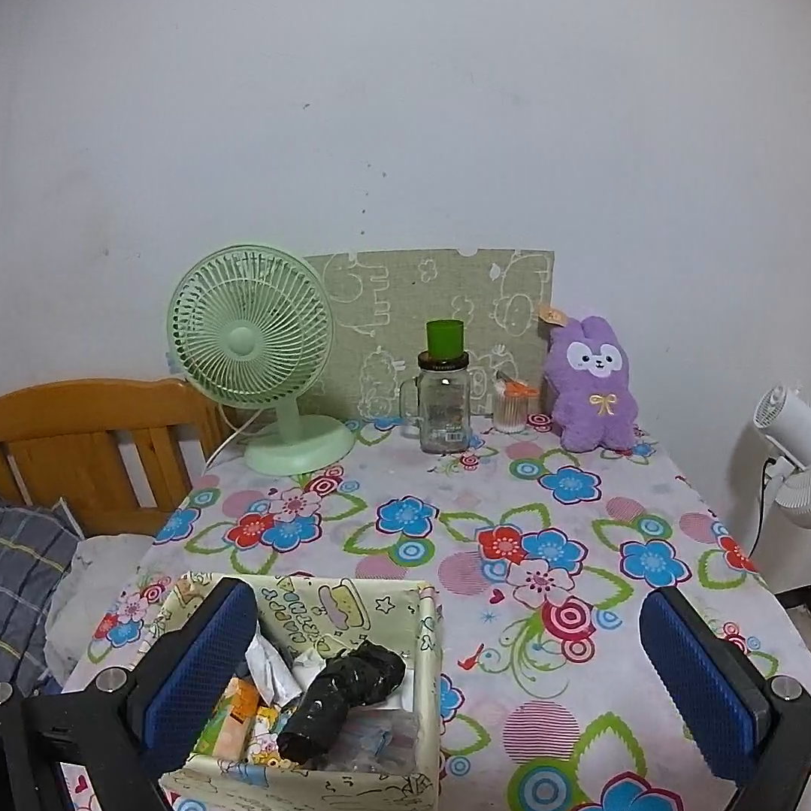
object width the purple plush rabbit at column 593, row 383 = 13.2 centimetres
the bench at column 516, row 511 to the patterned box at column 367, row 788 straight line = 39.9 centimetres
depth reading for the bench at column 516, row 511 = 54.7 centimetres
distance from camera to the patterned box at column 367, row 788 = 17.9 centimetres
